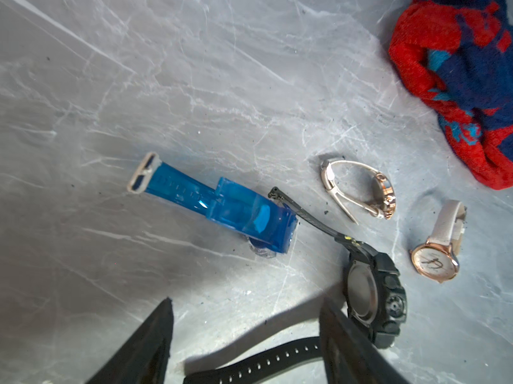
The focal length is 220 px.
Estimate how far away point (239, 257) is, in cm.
16.6
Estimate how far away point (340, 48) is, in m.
0.21
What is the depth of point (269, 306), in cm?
16.6
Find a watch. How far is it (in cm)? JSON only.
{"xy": [433, 255], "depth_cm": 17.8}
